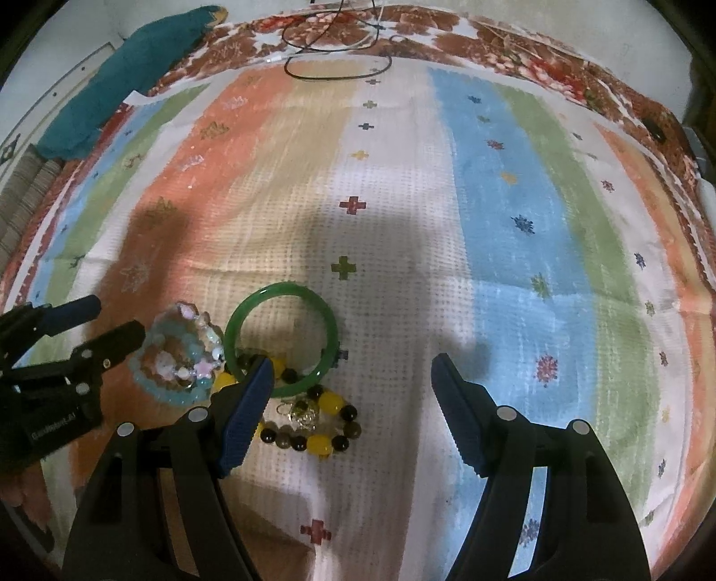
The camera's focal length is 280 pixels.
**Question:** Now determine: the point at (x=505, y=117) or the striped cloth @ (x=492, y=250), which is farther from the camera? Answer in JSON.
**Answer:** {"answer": "point at (x=505, y=117)"}

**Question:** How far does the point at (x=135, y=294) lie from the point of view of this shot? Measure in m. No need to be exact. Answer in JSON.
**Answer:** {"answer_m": 0.18}

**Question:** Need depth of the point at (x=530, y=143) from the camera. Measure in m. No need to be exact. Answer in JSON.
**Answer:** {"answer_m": 0.24}

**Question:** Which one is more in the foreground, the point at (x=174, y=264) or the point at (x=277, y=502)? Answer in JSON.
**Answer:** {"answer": "point at (x=277, y=502)"}

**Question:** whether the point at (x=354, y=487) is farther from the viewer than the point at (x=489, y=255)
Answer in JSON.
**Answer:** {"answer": false}

